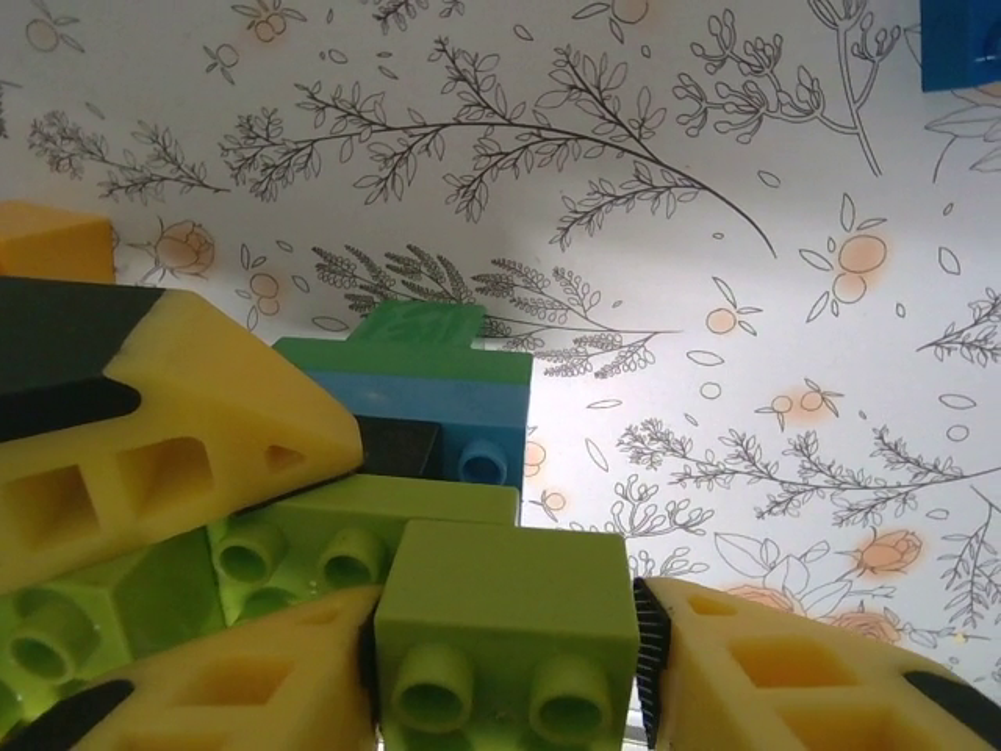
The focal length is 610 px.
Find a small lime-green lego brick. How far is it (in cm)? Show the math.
Position in the image: (329, 538)
Endpoints: (217, 571), (514, 488)
Span in the image = √((514 - 217)² + (571 - 488)²) = 308 px
Actual span ≈ 4.6 cm
Distance = focal length · actual span / span in the image = 610 · 4.6 / 308 = 9.1 cm
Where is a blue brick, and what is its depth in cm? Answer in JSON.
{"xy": [961, 30], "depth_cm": 13.8}
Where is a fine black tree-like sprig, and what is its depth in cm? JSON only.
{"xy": [520, 141], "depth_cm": 16.8}
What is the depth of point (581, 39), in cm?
15.8
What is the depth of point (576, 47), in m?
0.159
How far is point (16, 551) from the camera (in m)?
0.071
